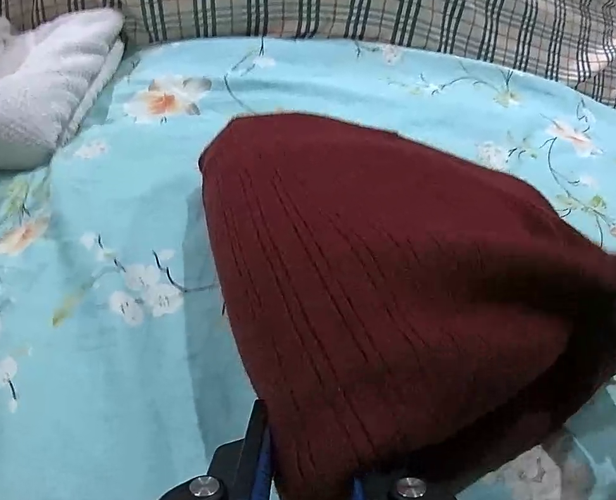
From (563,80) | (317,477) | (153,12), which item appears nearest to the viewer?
(317,477)

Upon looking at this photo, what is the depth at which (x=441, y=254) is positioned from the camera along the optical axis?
0.132m

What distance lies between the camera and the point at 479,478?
0.136 m

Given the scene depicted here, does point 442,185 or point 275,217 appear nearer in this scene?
point 275,217

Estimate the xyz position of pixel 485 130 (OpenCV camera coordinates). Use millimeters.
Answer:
(236, -168, 472)

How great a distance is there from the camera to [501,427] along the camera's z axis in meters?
0.138

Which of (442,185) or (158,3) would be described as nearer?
(442,185)

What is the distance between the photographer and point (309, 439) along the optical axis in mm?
94

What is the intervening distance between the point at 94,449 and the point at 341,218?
144 mm

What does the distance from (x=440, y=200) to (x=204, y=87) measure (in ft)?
1.205

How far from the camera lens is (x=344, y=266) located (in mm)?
134

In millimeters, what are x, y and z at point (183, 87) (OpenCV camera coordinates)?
(-148, -204, 432)

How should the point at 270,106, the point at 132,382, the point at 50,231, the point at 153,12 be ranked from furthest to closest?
the point at 153,12 > the point at 270,106 > the point at 50,231 > the point at 132,382

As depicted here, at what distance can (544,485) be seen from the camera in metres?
0.134

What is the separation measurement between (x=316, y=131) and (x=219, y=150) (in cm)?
6.0

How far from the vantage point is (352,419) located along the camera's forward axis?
0.095 m

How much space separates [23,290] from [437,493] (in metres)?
0.247

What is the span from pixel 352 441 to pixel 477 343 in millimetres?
53

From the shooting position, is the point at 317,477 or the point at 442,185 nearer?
the point at 317,477

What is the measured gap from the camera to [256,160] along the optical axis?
200 millimetres

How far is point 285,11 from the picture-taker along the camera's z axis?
1.736 feet

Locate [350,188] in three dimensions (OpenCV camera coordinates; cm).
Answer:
(1.9, -2.7, 17.2)

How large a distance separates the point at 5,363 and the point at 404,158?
24.3 cm
